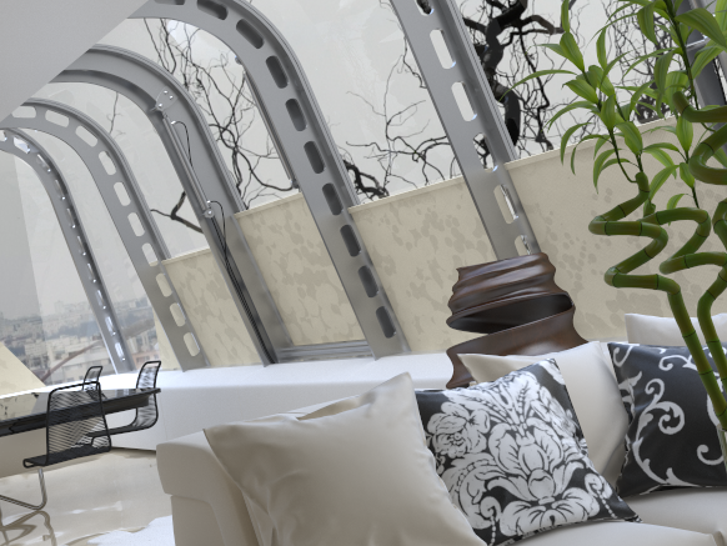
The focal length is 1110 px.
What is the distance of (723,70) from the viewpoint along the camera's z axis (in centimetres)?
457

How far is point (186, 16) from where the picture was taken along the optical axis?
6779mm

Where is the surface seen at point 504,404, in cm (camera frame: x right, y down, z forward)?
(39, 36, 310)

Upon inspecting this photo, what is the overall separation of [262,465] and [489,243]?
3692 mm

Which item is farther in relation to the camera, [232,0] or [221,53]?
[221,53]

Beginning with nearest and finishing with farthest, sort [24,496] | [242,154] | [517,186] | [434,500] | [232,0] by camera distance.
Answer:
[434,500], [517,186], [232,0], [242,154], [24,496]

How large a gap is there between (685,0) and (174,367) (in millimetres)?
7094

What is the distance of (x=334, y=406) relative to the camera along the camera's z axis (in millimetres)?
3002

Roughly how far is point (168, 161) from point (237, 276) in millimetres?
1258

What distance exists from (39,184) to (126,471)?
10.8 ft

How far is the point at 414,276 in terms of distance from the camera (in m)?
7.02

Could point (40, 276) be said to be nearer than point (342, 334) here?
No

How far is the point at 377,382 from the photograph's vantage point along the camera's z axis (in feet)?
22.5

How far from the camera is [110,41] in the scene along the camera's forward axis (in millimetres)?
7853

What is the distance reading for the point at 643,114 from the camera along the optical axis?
5.23 metres

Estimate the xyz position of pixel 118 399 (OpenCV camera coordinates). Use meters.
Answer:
(-1.64, 0.84, 7.30)

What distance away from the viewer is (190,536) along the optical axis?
3333 mm

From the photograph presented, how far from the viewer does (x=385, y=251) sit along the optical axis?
281 inches

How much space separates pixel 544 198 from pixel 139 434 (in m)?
5.65

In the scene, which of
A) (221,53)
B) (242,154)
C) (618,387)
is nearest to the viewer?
(618,387)

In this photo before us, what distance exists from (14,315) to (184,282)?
249cm

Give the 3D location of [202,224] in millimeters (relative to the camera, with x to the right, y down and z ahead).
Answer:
(-1227, -372, 8403)

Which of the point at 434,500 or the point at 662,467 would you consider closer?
the point at 434,500
